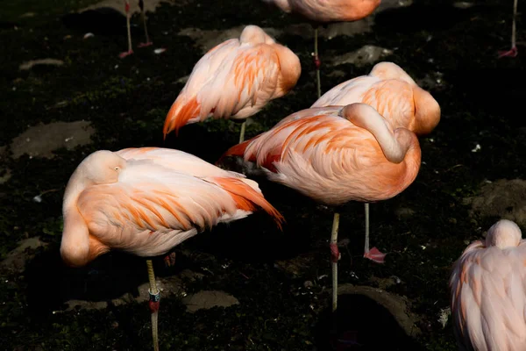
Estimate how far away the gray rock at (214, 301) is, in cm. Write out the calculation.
Edge pixels: (183, 303), (233, 295)
Actual size ≈ 33.5 cm
Size in the image = √((233 - 183)² + (303 - 295)²) = 51 px
Focal length ≈ 670 px
Distance from the camera = focal length · actual size / size in the image = 670 · 33.5 / 51 = 440.1 cm
